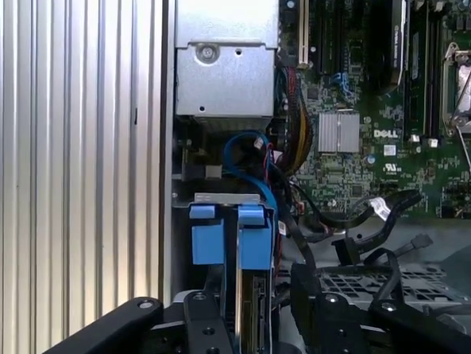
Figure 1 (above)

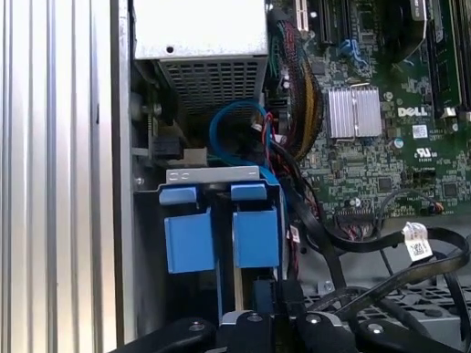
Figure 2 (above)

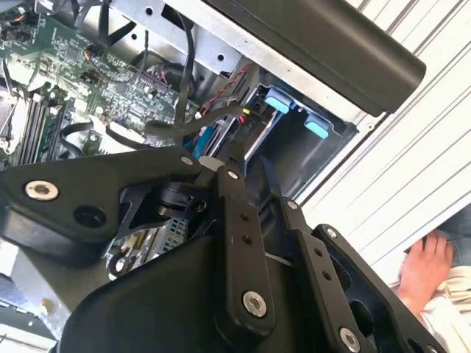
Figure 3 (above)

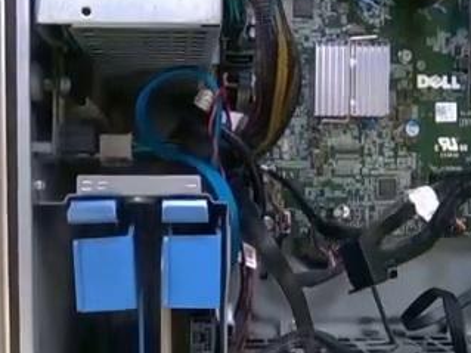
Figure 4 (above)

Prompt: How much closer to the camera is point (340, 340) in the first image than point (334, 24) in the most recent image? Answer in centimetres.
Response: 26.6cm

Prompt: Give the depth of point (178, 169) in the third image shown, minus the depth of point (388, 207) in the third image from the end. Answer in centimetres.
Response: -20.2cm

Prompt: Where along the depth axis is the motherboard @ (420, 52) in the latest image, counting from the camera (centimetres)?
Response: 35.8cm

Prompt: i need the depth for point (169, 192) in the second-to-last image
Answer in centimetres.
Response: 10.2cm

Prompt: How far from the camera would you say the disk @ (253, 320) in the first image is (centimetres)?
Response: 20.7cm

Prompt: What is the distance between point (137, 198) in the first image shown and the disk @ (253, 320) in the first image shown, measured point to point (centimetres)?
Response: 22.2cm

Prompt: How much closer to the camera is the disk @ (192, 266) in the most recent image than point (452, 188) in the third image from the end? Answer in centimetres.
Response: 9.9cm

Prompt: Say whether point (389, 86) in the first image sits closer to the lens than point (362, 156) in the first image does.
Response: Yes

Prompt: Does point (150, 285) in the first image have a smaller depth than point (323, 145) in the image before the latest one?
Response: No

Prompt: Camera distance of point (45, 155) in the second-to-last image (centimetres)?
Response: 35.6cm

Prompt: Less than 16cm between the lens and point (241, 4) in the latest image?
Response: No

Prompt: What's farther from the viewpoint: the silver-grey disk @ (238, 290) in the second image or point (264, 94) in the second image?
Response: Point (264, 94) in the second image

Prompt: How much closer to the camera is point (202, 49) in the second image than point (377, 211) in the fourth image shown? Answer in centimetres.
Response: 18.6cm

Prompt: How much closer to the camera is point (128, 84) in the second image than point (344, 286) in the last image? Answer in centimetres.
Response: 18.8cm

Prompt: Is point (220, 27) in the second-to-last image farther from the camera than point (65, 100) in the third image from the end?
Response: No

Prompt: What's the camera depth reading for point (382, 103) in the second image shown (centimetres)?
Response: 31.3cm

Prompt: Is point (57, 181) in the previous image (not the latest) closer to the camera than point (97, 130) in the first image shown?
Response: Yes

